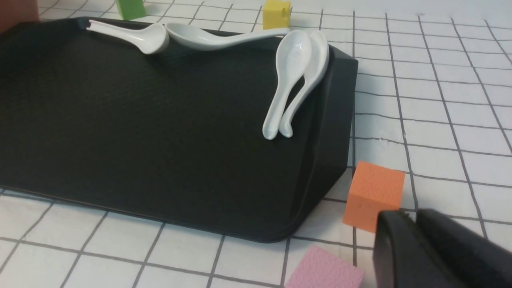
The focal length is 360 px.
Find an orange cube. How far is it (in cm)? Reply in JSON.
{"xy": [372, 193], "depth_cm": 26.2}
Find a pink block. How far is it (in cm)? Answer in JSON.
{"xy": [324, 270], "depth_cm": 21.8}
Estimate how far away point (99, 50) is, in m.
0.48
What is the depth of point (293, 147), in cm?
34.7
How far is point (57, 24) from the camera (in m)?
0.50
